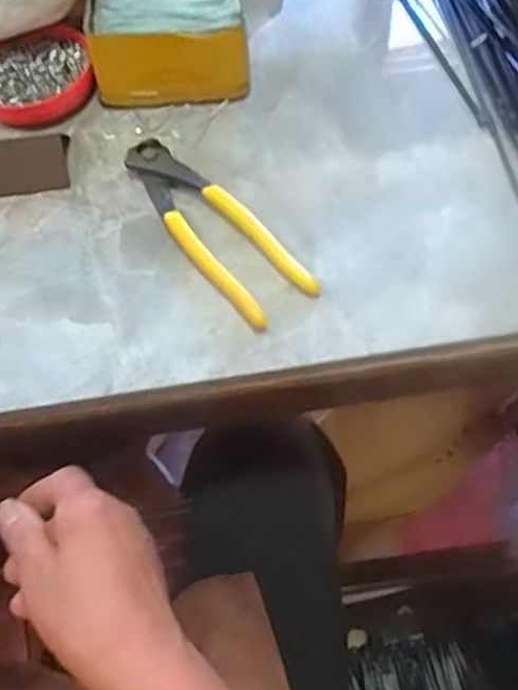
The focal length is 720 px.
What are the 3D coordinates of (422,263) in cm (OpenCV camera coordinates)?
(10.1, -5.0, 45.0)

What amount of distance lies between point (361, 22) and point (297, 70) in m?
0.073

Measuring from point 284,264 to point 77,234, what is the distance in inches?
5.52

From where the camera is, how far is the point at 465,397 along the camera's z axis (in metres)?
1.014

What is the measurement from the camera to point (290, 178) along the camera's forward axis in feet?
1.623

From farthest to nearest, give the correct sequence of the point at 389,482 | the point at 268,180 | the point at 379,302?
1. the point at 389,482
2. the point at 268,180
3. the point at 379,302

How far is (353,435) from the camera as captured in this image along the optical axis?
3.452 ft

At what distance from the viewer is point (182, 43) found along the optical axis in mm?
496

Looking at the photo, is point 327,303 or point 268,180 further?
point 268,180

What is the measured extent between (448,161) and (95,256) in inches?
9.56

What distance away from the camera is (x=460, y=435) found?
1021 mm

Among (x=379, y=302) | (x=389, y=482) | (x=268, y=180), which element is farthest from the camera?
(x=389, y=482)

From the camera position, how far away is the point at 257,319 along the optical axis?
0.432 meters

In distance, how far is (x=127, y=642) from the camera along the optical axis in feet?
1.064

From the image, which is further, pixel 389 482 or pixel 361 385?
pixel 389 482

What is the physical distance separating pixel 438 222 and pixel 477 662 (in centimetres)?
77.7

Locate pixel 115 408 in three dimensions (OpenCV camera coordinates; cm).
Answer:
(-8.5, 3.8, 42.7)

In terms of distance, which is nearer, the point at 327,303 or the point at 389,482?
the point at 327,303

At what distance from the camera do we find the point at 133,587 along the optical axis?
34.8 cm

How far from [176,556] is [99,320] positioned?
171 mm

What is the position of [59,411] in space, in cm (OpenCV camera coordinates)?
(-11.7, 3.9, 42.3)

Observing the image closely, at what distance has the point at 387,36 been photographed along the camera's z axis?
1.862 ft

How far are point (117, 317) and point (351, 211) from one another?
0.166 meters
